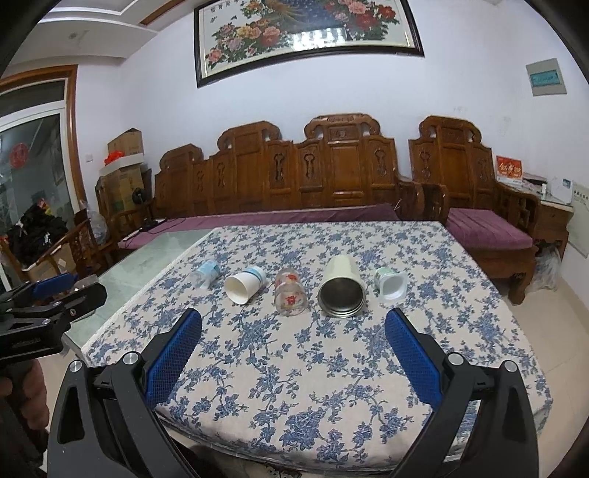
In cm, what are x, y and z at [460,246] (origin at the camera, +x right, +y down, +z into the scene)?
(54.1, -0.4, 58.8)

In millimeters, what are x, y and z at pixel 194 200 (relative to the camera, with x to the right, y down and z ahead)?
(-846, -405, 1799)

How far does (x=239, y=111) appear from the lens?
1.50 meters

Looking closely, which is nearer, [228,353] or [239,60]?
[228,353]

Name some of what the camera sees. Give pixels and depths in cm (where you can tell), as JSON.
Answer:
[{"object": "white paper cup", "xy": [245, 283], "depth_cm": 47.4}, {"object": "cream steel-lined tumbler", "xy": [341, 287], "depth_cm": 43.0}, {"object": "small pale green cup", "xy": [391, 282], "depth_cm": 42.7}, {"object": "clear plastic cup", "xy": [205, 274]}]

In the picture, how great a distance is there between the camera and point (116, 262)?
5.335ft

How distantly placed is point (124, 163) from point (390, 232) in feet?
7.16

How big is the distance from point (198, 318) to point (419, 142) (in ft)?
5.39

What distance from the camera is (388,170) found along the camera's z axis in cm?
135.2

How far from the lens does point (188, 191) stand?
179.8 cm

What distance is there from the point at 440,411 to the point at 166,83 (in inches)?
98.79

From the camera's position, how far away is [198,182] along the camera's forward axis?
1753mm

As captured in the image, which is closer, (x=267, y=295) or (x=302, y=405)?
(x=302, y=405)

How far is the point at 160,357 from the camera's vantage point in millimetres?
70

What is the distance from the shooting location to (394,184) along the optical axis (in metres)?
1.35

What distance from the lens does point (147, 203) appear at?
1.77 metres

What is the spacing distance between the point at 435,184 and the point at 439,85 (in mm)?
968
